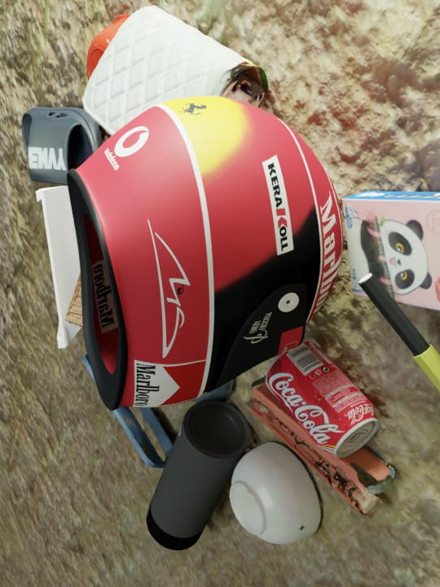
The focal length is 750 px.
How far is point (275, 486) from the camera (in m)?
0.811
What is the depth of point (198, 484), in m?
0.923
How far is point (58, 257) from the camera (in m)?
0.998
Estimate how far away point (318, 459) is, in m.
0.726
